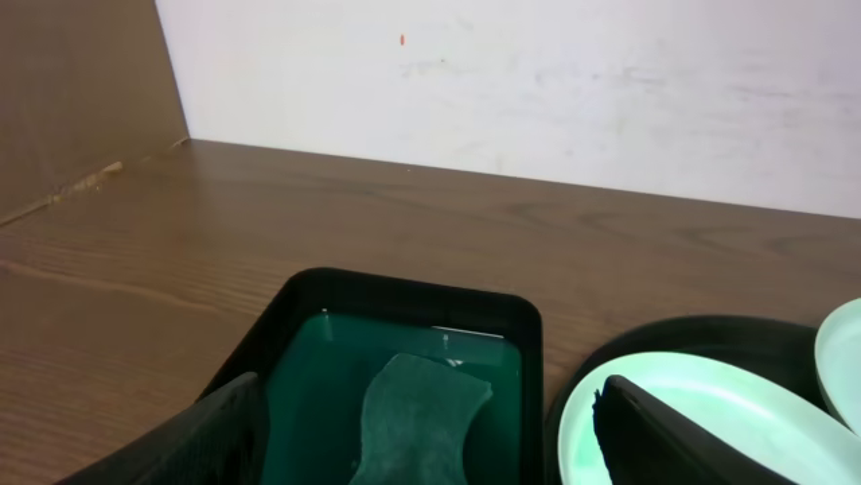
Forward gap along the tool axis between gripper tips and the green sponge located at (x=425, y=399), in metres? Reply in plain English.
The fingertips would draw even with the green sponge located at (x=425, y=399) after a forward move of 0.118 m.

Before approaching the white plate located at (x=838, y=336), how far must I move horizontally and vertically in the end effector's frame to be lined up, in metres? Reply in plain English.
The alignment correction needed for the white plate located at (x=838, y=336) in the end effector's frame is 0.287 m to the right and 0.122 m down.

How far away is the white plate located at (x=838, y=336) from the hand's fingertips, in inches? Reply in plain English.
The Euclidean distance from the gripper fingertips to the white plate located at (x=838, y=336) is 14.1 in.

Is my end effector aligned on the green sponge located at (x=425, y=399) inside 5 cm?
no

